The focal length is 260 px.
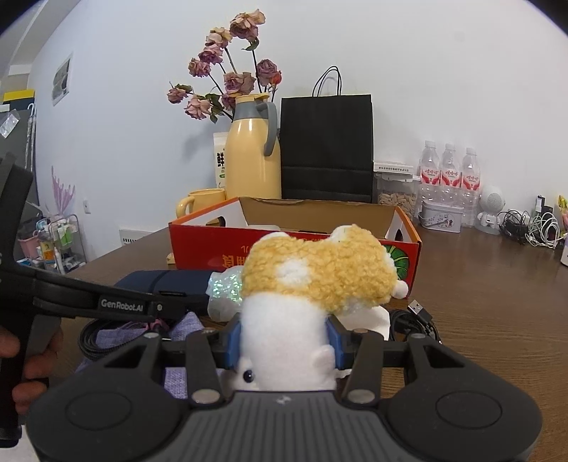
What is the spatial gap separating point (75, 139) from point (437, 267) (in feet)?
6.432

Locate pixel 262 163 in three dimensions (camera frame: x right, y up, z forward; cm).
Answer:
(-5.1, 21.2, 57.8)

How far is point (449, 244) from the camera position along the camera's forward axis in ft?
1.581

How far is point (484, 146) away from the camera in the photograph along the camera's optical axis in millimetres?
556

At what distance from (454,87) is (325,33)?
0.425m

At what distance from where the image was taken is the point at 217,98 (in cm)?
68.7

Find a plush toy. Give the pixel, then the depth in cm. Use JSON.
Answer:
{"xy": [312, 284], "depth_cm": 13.0}

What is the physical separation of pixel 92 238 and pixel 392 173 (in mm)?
1720

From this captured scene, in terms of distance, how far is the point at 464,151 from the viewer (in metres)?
0.587

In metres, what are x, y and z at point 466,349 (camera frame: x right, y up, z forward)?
(0.174, -0.089, 0.197)

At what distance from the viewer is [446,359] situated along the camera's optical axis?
71 mm

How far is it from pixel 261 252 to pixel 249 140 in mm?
493

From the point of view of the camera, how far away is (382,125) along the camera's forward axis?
659 mm

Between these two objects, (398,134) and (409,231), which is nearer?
(409,231)

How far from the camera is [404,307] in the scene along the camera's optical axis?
0.274 meters

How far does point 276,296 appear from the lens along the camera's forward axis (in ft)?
0.415

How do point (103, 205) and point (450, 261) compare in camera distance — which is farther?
point (103, 205)

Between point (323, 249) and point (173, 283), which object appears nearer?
point (323, 249)
